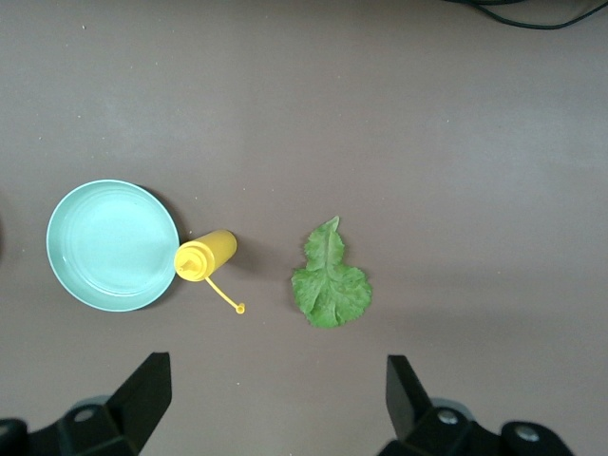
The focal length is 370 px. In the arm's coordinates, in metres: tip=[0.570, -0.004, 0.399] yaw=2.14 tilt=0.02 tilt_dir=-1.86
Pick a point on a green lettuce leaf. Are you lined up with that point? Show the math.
Green lettuce leaf: at (332, 290)
Where the gripper would land: (301, 243)
Error right in the picture ≈ 0.047 m
Error up in the picture ≈ -0.071 m
Picture right, in the arm's axes = (cos(yaw), sin(yaw)) = (cos(2.14), sin(2.14)) = (-0.539, 0.842)
Picture up, in the arm's axes = (-sin(yaw), cos(yaw)) = (-0.842, -0.539)
Move = error right × picture right + error up × picture up = 0.047 × (-0.539, 0.842) + (-0.071) × (-0.842, -0.539) = (0.034, 0.078) m
Target = tip + move = (0.570, -0.004) + (0.034, 0.078) = (0.604, 0.074) m
Length of the move = √(0.034² + 0.078²) = 0.085 m
Lined up (within 0.02 m)? 0.085 ≥ 0.02, so no
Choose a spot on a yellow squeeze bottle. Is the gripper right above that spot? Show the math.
Yellow squeeze bottle: at (199, 256)
Where the gripper would land: (301, 243)
Error right in the picture ≈ -0.110 m
Error up in the picture ≈ 0.006 m (as if seen from straight overhead; perspective puts the point's pixel below the landing spot)
Picture right, in the arm's axes = (cos(yaw), sin(yaw)) = (cos(2.14), sin(2.14)) = (-0.539, 0.842)
Picture up, in the arm's axes = (-sin(yaw), cos(yaw)) = (-0.842, -0.539)
Move = error right × picture right + error up × picture up = -0.110 × (-0.539, 0.842) + 0.006 × (-0.842, -0.539) = (0.054, -0.096) m
Target = tip + move = (0.570, -0.004) + (0.054, -0.096) = (0.624, -0.100) m
Length of the move = √(0.054² + (-0.096)²) = 0.110 m
Lined up (within 0.02 m)? 0.110 ≥ 0.02, so no
